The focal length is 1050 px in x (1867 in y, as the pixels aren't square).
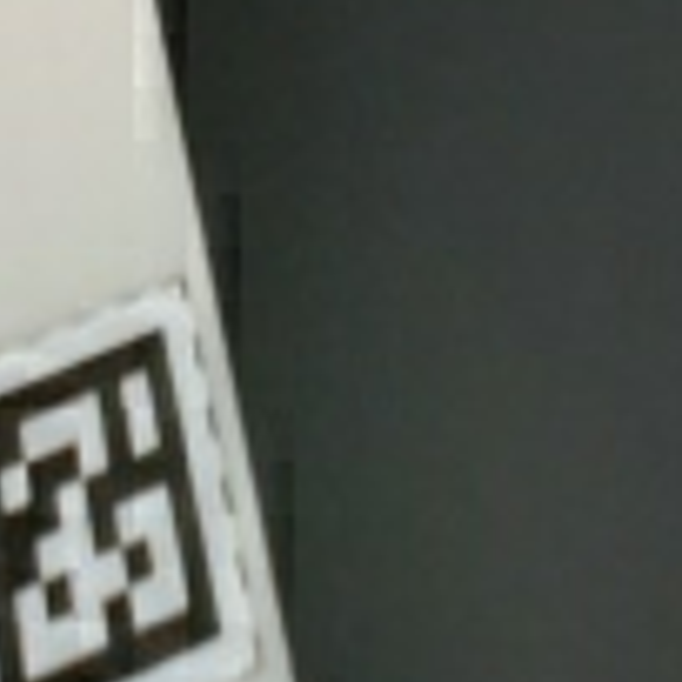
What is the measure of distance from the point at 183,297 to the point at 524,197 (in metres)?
0.064

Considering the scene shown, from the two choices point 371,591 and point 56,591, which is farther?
point 371,591

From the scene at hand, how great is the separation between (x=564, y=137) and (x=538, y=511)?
0.036 meters

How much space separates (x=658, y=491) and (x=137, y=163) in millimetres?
71

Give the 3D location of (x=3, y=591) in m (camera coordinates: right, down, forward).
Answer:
(-0.030, 0.012, 0.090)

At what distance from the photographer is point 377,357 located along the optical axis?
0.140 m

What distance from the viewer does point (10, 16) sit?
0.113 m

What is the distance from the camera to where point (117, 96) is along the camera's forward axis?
111 mm

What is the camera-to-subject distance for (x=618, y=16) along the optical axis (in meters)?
0.165

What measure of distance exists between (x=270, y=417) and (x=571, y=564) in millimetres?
38

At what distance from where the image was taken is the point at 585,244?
150 mm

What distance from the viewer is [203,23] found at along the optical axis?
0.512 feet

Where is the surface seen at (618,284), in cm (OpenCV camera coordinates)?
(3.7, -0.4, 14.9)

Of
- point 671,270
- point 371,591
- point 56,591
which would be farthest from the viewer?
point 671,270

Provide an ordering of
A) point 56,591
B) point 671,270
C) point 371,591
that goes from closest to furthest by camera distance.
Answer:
point 56,591
point 371,591
point 671,270

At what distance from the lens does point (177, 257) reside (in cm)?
10.5

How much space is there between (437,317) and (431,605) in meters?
0.024

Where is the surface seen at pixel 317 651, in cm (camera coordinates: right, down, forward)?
(-0.3, 2.1, 12.5)

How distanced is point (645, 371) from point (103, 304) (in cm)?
7.6

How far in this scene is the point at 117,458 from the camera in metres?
0.096

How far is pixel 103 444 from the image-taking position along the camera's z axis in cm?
9.7

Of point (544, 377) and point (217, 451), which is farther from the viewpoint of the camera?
point (544, 377)

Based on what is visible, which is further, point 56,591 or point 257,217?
point 257,217
